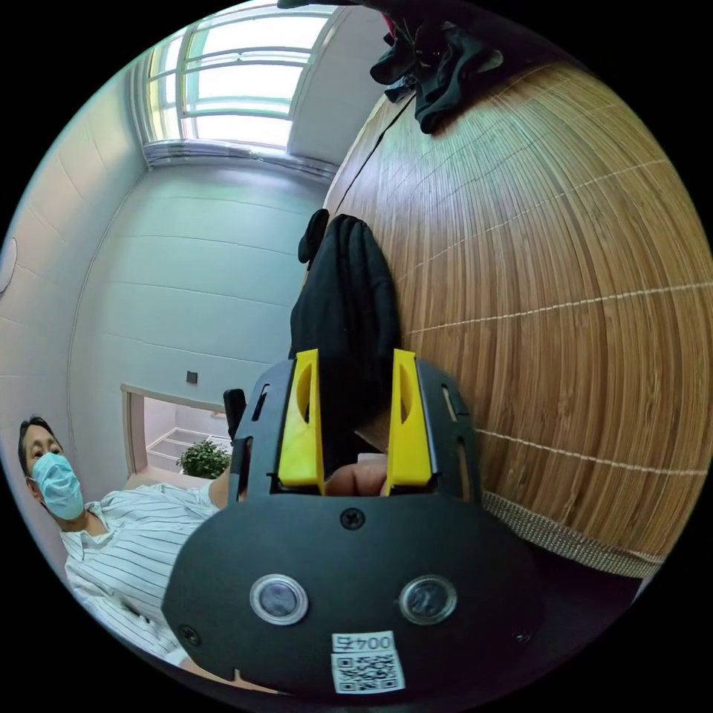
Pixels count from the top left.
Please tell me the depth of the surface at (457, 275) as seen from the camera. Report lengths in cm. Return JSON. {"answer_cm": 15.3}
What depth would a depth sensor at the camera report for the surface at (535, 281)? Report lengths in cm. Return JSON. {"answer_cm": 9.0}
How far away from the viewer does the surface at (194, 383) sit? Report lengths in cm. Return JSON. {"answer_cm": 163.4}
